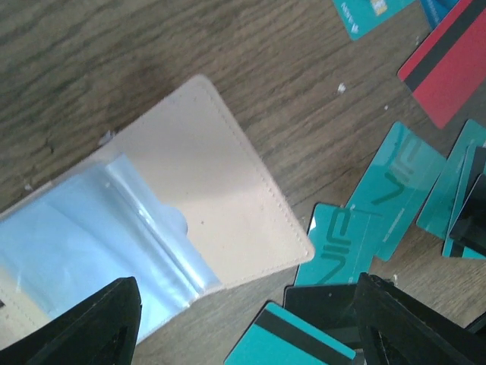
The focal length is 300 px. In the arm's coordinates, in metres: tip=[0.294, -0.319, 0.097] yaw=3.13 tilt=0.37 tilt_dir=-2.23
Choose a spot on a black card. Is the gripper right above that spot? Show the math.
Black card: pixel (324, 306)
Spot straight below the gripper: (214, 223)
Error right in the image ≈ 0.076 m
Error up in the image ≈ -0.065 m
Image right, in the arm's axes = (cos(yaw), sin(yaw)) = (cos(3.13), sin(3.13)) = (-1.000, 0.012)
Image up, in the arm's axes = (-sin(yaw), cos(yaw)) = (-0.012, -1.000)
Move = error right · image right + error up · image up = 0.076 · (-1.000, 0.012) + (-0.065) · (-0.012, -1.000) = (-0.075, 0.066) m
Goal = tip + move = (0.294, -0.319) + (-0.075, 0.066) = (0.219, -0.253) m
Distance to move = √((-0.075)² + 0.066²) = 0.100 m
Lined up (within 0.02 m)? 0.100 ≥ 0.02, so no
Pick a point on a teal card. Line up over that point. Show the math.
Teal card: pixel (399, 179)
Spot straight below the gripper: (214, 223)
Error right in the image ≈ 0.129 m
Error up in the image ≈ 0.022 m
Image right, in the arm's axes = (cos(yaw), sin(yaw)) = (cos(3.13), sin(3.13)) = (-1.000, 0.012)
Image up, in the arm's axes = (-sin(yaw), cos(yaw)) = (-0.012, -1.000)
Move = error right · image right + error up · image up = 0.129 · (-1.000, 0.012) + 0.022 · (-0.012, -1.000) = (-0.129, -0.020) m
Goal = tip + move = (0.294, -0.319) + (-0.129, -0.020) = (0.165, -0.339) m
Distance to move = √((-0.129)² + (-0.020)²) = 0.131 m
Lined up already (within 0.02 m)? 0.131 ≥ 0.02, so no
